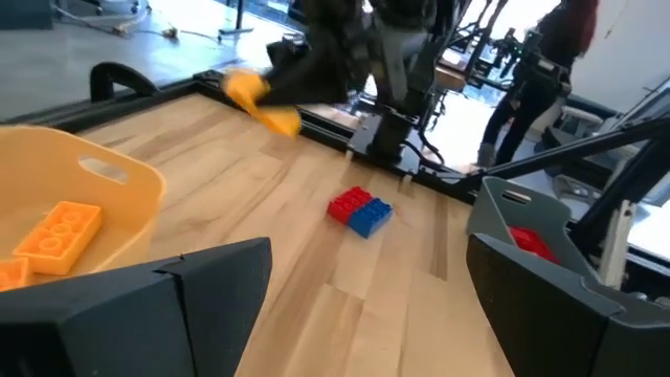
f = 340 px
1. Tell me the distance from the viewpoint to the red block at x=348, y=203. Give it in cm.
I'd say 44.0 cm.
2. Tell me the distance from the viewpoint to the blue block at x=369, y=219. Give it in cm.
I'd say 42.2 cm.
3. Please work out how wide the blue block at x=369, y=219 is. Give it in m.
Probably around 0.033 m.
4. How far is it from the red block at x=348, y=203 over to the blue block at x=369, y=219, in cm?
Best guess: 3.7 cm.
